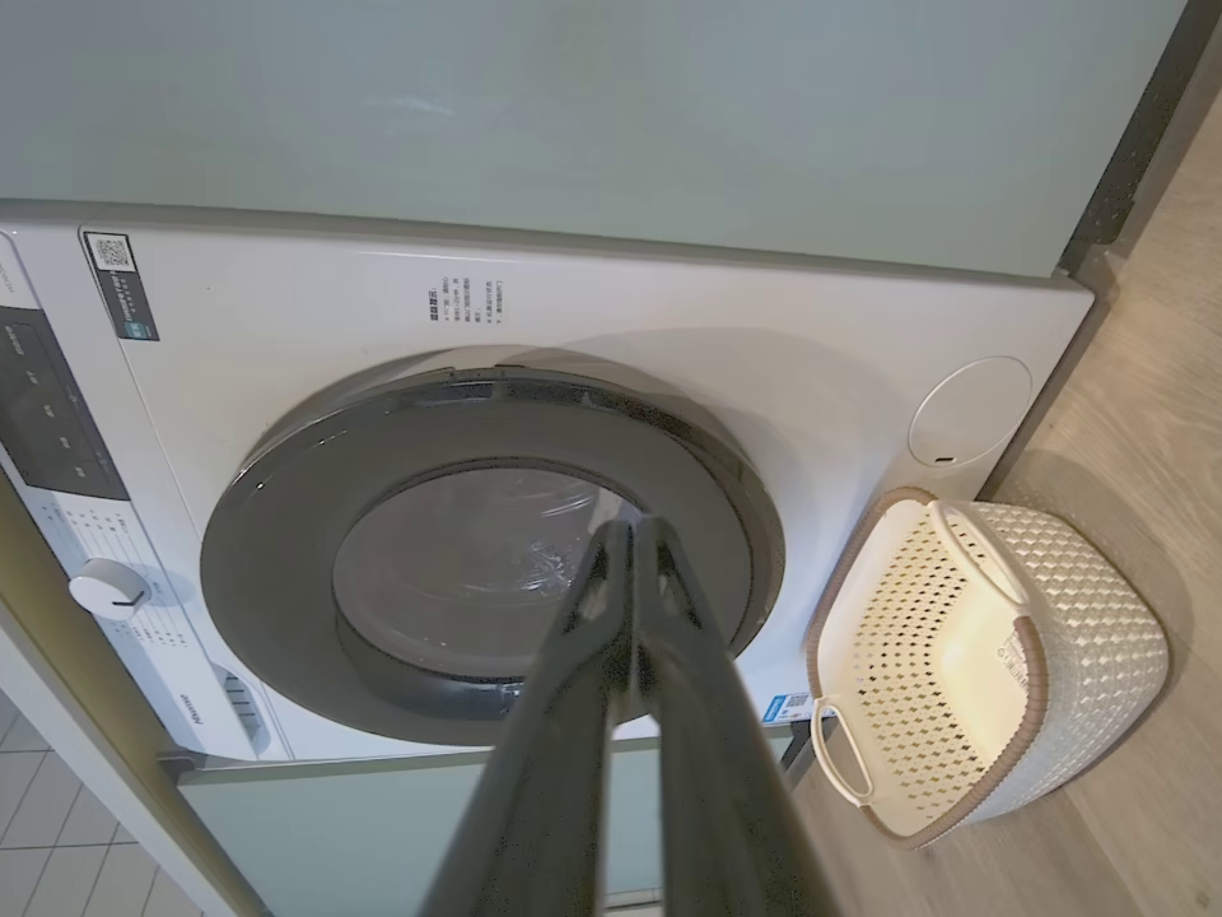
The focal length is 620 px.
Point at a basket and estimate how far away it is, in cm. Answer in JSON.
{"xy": [984, 638], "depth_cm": 59.7}
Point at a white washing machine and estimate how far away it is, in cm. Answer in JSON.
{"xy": [329, 418], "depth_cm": 35.8}
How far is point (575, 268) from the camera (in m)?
0.372
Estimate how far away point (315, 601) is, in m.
0.494
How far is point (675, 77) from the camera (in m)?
0.320
